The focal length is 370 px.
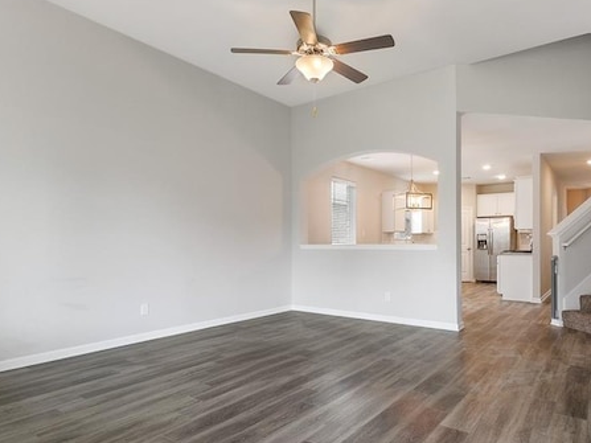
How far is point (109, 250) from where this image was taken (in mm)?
4195

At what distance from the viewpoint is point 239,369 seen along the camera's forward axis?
3.31 m

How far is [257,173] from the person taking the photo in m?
5.76

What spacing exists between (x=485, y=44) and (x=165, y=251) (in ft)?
14.2

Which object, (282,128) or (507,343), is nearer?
(507,343)

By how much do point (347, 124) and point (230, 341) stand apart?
3459 millimetres

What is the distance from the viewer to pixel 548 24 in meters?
3.50

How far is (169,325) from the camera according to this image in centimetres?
464

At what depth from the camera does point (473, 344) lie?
3.80 metres

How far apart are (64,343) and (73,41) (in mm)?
2933

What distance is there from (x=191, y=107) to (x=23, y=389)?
3398 mm

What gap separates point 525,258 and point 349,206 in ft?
12.2

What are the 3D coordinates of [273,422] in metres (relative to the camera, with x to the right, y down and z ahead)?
(-0.13, 1.25, 2.29)

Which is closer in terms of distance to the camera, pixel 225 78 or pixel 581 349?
pixel 581 349

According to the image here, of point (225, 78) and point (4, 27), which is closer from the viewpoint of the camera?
point (4, 27)

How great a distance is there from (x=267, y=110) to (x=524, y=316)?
4999mm

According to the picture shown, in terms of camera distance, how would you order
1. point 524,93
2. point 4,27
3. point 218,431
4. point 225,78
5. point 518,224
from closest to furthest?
point 218,431, point 4,27, point 524,93, point 225,78, point 518,224

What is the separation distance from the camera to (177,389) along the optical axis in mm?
2922

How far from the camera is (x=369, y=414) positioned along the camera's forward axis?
2.32 metres

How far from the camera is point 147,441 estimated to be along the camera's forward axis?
2173 mm

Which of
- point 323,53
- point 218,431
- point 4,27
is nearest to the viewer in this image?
point 218,431

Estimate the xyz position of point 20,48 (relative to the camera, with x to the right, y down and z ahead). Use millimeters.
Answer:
(-2423, -1537, 3774)

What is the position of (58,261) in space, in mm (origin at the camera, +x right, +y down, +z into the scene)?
(-2216, 391, 3855)
